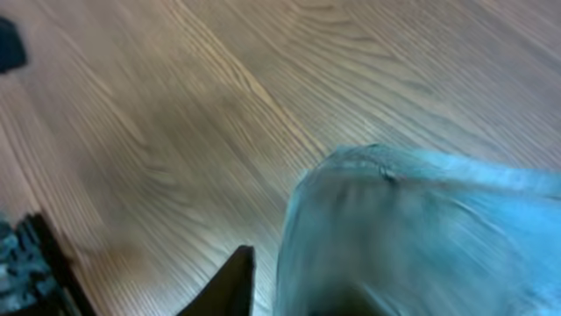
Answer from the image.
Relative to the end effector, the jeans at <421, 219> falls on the right.
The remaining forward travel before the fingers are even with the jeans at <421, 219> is 15.4 centimeters.
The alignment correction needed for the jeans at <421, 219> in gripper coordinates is 13.8 centimeters to the right and 9.7 centimeters down.
